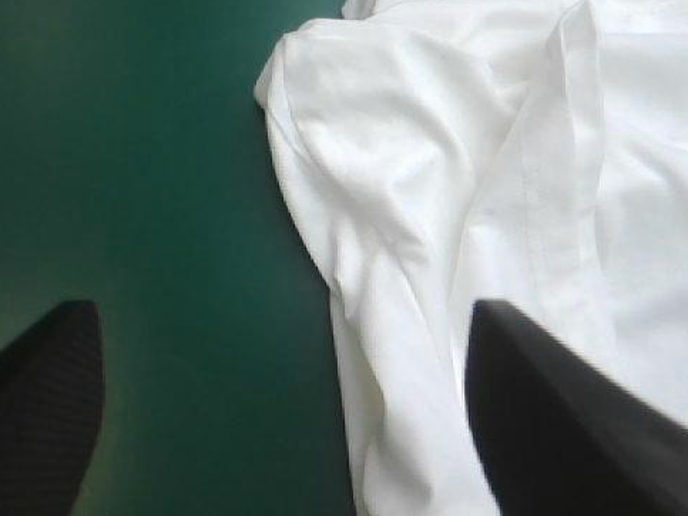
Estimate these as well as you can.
How far in front of the end effector tip, along its axis, is the T-shirt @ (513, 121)? Use inches.
Approx. 8.7 in.

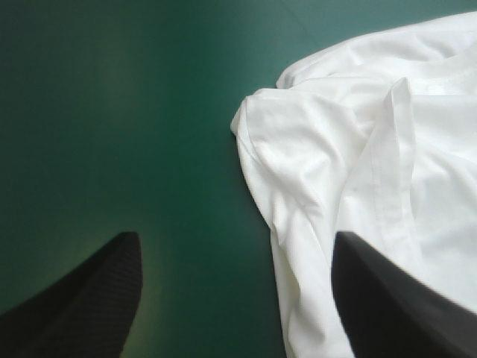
How far in front of the end effector tip, along its axis, is the T-shirt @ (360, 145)? Use inches.
Approx. 8.6 in.

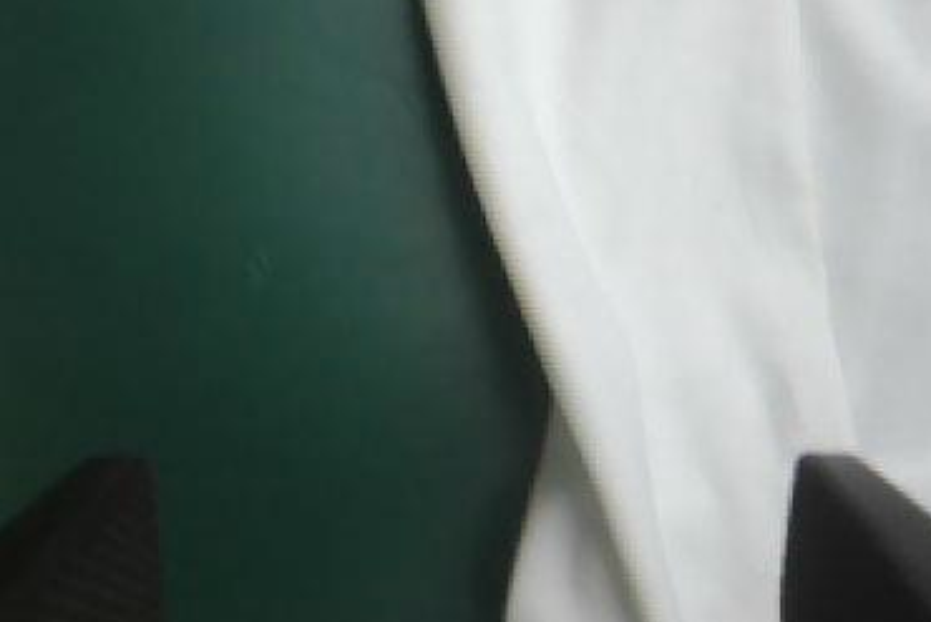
How far in front of the end effector tip, along its axis, is the T-shirt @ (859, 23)? Use inches.
Approx. 6.4 in.

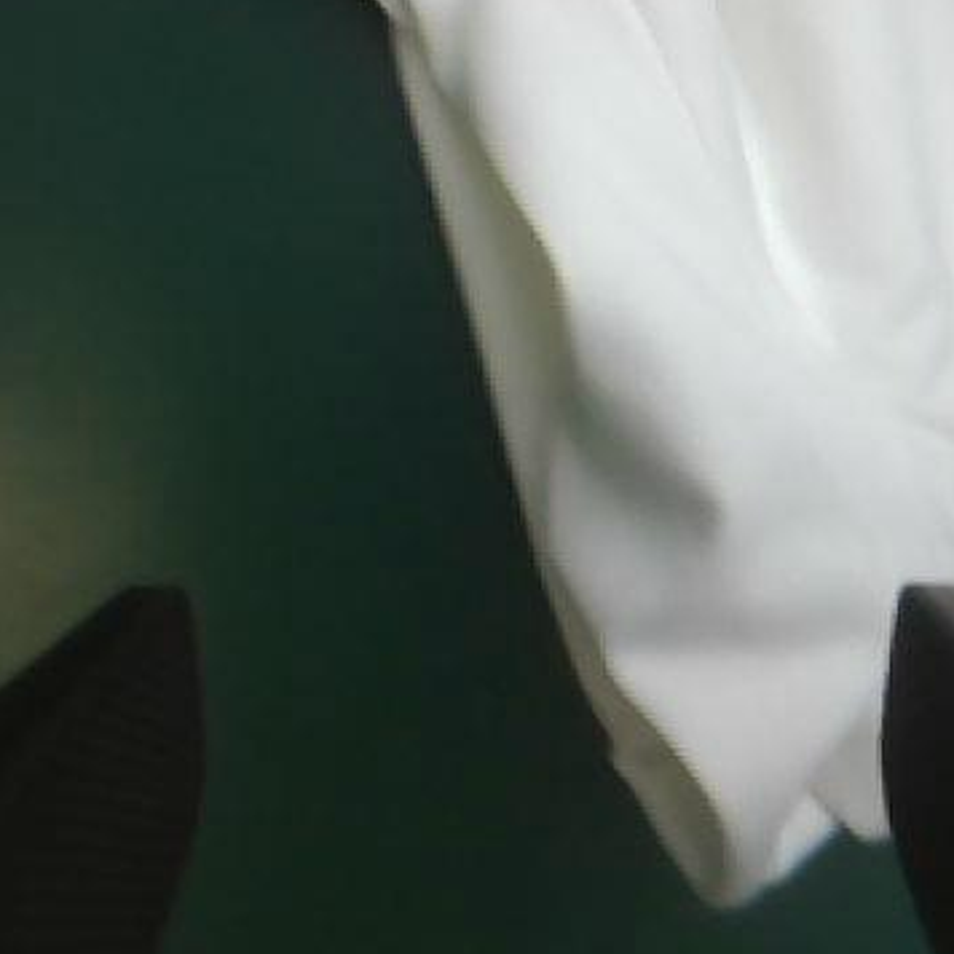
How far in front of the end effector tip, along its axis, is the T-shirt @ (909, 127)? Use inches.
Approx. 4.0 in.

